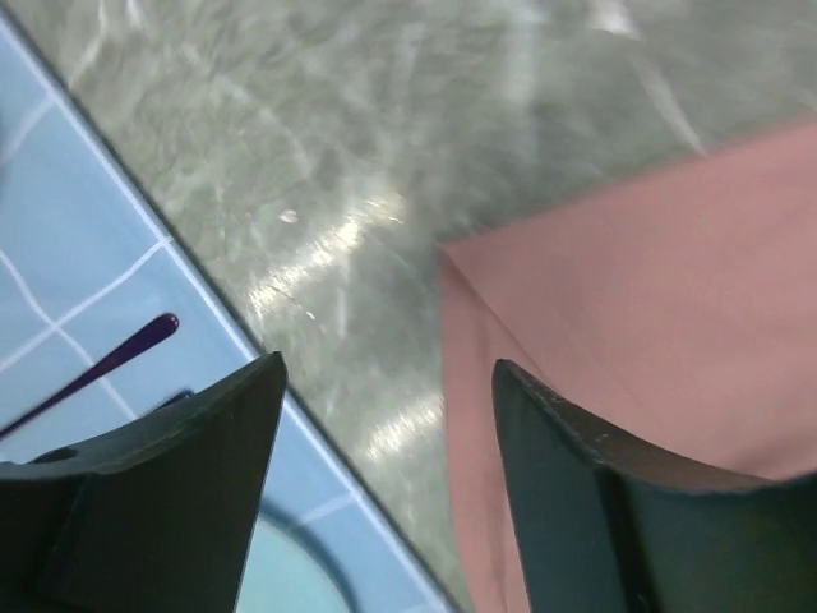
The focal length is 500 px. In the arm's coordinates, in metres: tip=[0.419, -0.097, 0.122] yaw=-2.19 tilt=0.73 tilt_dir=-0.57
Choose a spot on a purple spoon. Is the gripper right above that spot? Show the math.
Purple spoon: at (162, 326)
Going straight down, the gripper lands at: (406, 311)
Gap right in the picture ≈ -0.128 m
Gap up in the picture ≈ -0.009 m
Picture right, in the arm's axes = (cos(yaw), sin(yaw)) = (cos(-2.19), sin(-2.19)) = (-0.580, -0.814)
Picture up, in the arm's axes = (-sin(yaw), cos(yaw)) = (0.814, -0.580)
Move = gap right × picture right + gap up × picture up = -0.128 × (-0.580, -0.814) + (-0.009) × (0.814, -0.580) = (0.067, 0.109) m
Target = tip + move = (0.419, -0.097) + (0.067, 0.109) = (0.486, 0.012) m
Distance to move = √(0.067² + 0.109²) = 0.128 m
Lined up (within 0.02 m)? 0.128 ≥ 0.02, so no
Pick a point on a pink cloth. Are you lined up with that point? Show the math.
Pink cloth: at (656, 299)
Going straight down, the gripper lands at: (406, 311)
Gap right in the picture ≈ 0.125 m
Gap up in the picture ≈ 0.008 m
Picture right, in the arm's axes = (cos(yaw), sin(yaw)) = (cos(-2.19), sin(-2.19)) = (-0.580, -0.814)
Picture up, in the arm's axes = (-sin(yaw), cos(yaw)) = (0.814, -0.580)
Move = gap right × picture right + gap up × picture up = 0.125 × (-0.580, -0.814) + 0.008 × (0.814, -0.580) = (-0.066, -0.106) m
Target = tip + move = (0.419, -0.097) + (-0.066, -0.106) = (0.353, -0.203) m
Distance to move = √((-0.066)² + (-0.106)²) = 0.125 m
Lined up (within 0.02 m)? 0.125 ≥ 0.02, so no
